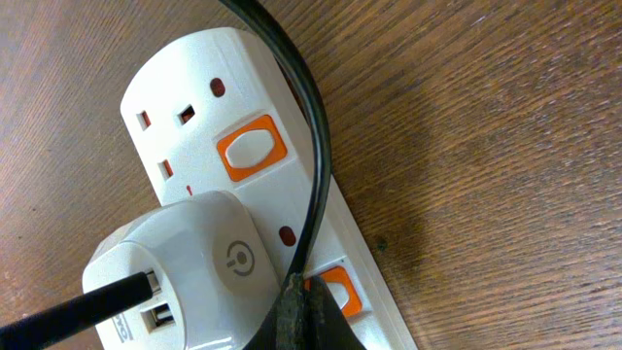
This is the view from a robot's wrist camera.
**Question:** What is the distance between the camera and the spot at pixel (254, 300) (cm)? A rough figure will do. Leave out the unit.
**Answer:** 8

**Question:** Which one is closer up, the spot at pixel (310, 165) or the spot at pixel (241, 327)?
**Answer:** spot at pixel (241, 327)

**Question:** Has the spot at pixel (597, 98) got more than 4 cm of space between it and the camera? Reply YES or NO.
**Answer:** YES

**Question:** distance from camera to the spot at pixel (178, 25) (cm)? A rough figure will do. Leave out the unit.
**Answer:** 16

